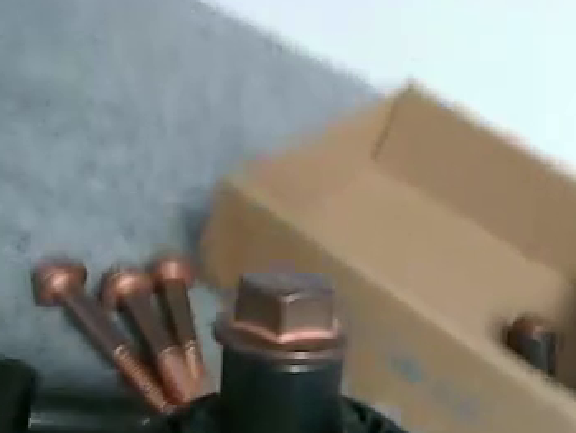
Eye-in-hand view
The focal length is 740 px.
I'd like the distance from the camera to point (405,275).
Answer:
0.33 m
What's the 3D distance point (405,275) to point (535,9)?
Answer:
0.19 m
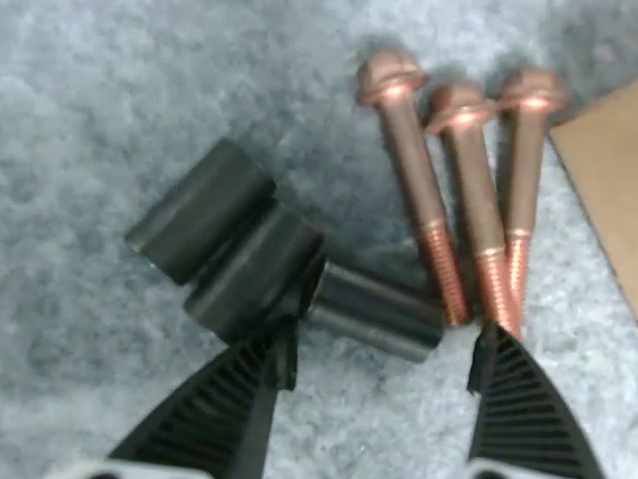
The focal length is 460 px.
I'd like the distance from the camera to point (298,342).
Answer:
0.12 m
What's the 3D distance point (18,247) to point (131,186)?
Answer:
0.03 m
